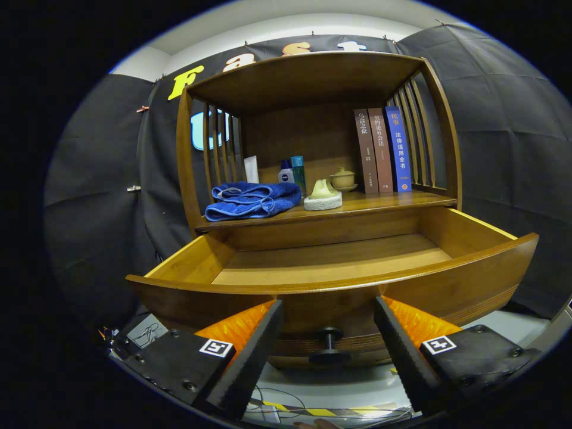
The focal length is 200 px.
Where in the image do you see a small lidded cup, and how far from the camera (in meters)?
(343, 178), 0.539 meters

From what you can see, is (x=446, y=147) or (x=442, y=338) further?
(x=446, y=147)

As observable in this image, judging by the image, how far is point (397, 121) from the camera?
38.7 cm

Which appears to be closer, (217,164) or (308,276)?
(308,276)

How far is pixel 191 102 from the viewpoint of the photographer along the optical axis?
0.34 m

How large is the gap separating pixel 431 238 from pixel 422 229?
0.134 feet

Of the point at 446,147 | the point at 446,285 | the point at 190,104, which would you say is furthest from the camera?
the point at 190,104

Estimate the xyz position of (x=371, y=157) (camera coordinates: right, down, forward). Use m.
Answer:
(0.212, -0.174, 0.446)

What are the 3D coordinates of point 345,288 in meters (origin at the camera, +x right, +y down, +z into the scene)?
(0.040, 0.060, 0.123)

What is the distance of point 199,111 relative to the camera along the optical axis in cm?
98.5

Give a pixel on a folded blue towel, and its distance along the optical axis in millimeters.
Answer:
(251,199), 399 millimeters

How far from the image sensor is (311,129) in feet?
2.02

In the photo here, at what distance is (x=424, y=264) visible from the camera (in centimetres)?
27.0

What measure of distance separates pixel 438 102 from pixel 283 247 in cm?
51.9

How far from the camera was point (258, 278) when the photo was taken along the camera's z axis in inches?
14.06

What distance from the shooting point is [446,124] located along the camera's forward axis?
0.24 metres

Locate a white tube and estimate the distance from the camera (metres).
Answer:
[251, 169], 0.611 metres

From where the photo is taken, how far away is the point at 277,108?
605mm

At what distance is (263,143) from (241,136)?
89 millimetres

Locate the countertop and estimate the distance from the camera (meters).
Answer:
(395, 202), 0.318 meters

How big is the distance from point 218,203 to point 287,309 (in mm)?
330

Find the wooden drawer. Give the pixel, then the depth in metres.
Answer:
(466,280), 0.101 metres
